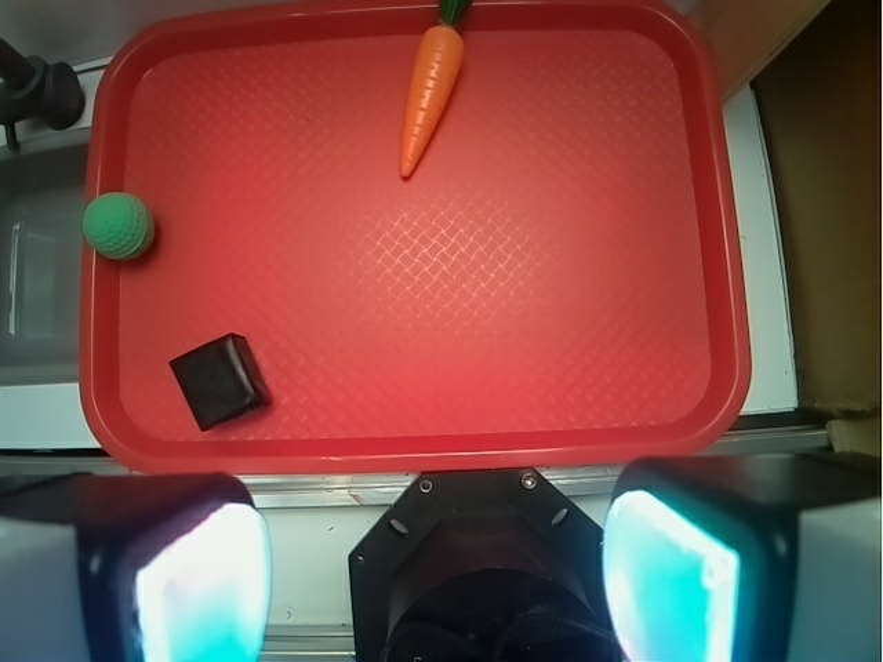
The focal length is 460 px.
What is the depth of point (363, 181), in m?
0.292
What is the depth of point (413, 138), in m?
0.283
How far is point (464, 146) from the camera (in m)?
0.291
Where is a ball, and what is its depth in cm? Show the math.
Pixel: (119, 226)
Edge pixels: (83, 226), (153, 226)
Span in pixels = 153 - 83 = 70 px
Physical span ≈ 4.2 cm
Depth = focal length × physical span / span in pixels = 460 × 4.2 / 70 = 27.6 cm
